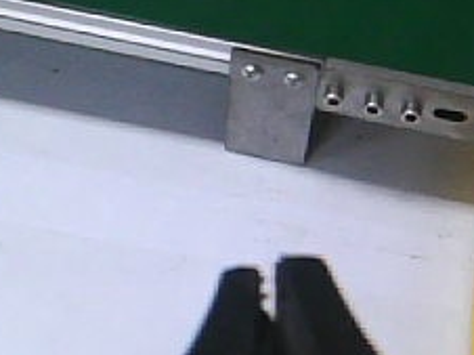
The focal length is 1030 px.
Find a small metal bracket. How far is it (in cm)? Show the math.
Position in the image: (273, 87)
Edge pixels: (230, 98), (312, 113)
Apparent size = sqrt((312 - 230)**2 + (113 - 98)**2) = 83 px
True size ~ 3.2 cm
Depth = focal length * true size / apparent size = 1030 * 3.2 / 83 = 39.7 cm
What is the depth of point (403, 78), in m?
0.37
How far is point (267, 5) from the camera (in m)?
0.38
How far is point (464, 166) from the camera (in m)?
0.43
